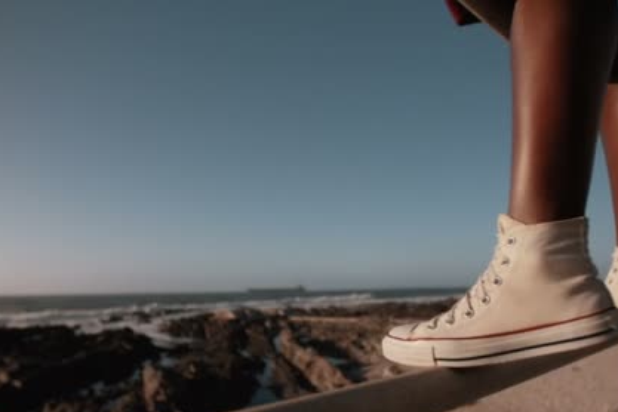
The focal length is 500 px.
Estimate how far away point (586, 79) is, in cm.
52.9
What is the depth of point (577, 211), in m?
0.56
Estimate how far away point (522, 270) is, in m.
0.56
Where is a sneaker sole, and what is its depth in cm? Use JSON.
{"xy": [506, 344], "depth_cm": 53.4}
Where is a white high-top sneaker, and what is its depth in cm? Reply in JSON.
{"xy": [517, 304], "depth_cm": 55.9}
